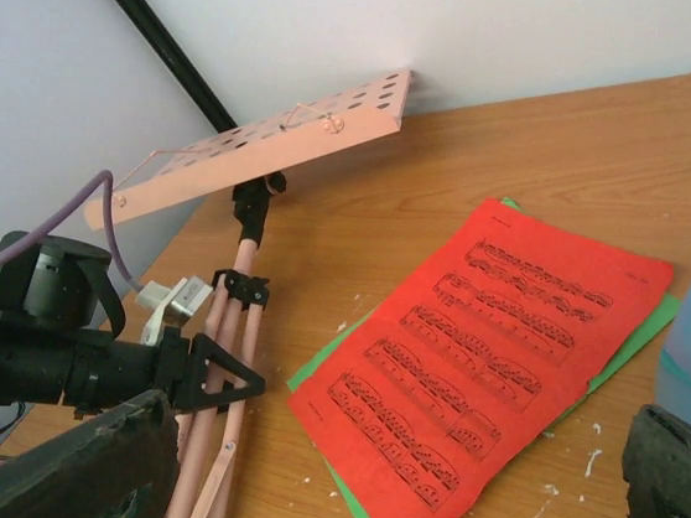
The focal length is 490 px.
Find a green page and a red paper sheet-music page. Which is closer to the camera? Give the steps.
Green page: at (648, 329), depth: about 36.3 cm
Red paper sheet-music page: at (491, 341), depth: about 41.3 cm
Comparison: 36.3 < 41.3
Closer to the camera: green page
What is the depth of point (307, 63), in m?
0.76
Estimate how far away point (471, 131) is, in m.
0.65
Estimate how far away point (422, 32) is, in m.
0.64
